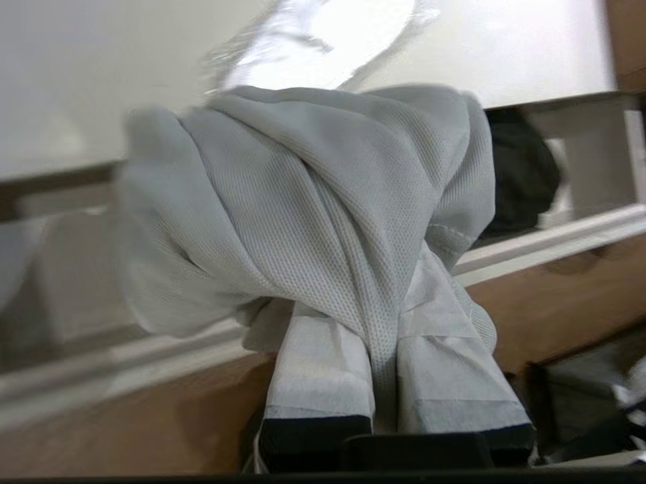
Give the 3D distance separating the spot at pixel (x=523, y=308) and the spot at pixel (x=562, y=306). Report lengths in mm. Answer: 173
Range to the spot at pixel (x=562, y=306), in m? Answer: 1.494
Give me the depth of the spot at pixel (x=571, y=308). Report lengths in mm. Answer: 1504
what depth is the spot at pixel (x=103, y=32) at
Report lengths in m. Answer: 0.430
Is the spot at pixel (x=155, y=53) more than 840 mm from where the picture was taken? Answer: No.
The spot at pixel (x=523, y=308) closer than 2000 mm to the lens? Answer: Yes.
